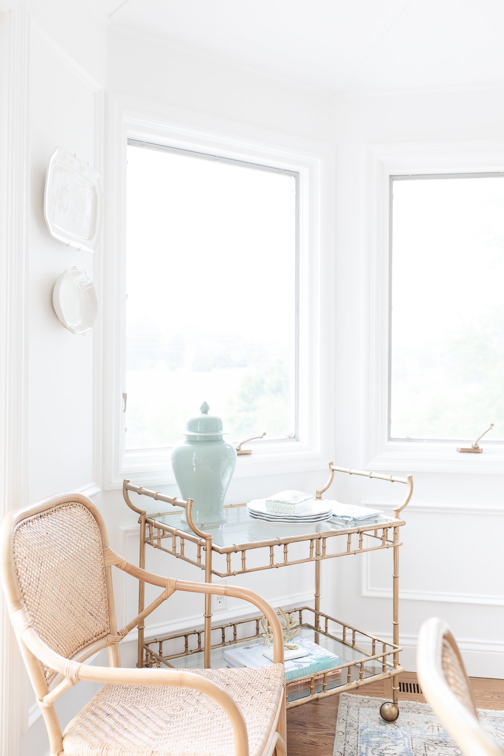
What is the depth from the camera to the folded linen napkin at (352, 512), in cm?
224.6
